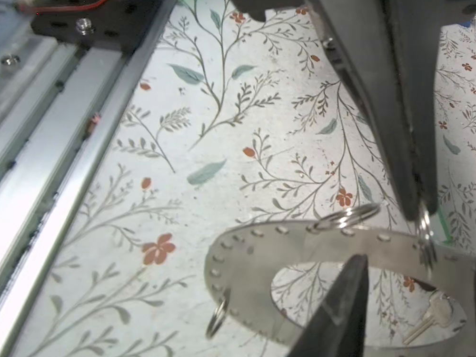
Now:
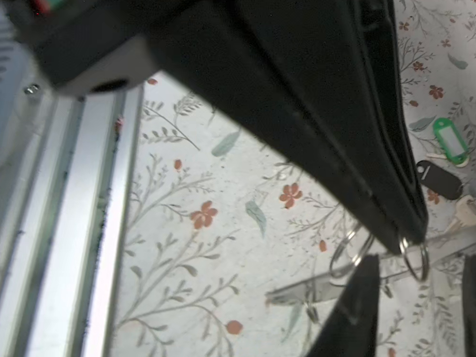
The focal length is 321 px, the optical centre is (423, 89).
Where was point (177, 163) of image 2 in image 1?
[146, 182]
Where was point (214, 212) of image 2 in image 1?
[172, 248]
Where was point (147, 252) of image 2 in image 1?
[78, 280]
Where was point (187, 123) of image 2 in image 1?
[169, 141]
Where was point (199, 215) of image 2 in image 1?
[153, 248]
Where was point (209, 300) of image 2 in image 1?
out of view
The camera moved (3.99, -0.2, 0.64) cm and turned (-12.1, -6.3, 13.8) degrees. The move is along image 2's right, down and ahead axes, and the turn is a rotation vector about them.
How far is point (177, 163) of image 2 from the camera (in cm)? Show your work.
Same point in image 1: (146, 182)
Lens distortion: small, but non-square pixels can throw off triangulation
Depth by eye ≈ 26.6 cm
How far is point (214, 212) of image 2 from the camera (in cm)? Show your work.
Same point in image 1: (172, 248)
Lens distortion: small, but non-square pixels can throw off triangulation
Depth by eye ≈ 25.3 cm
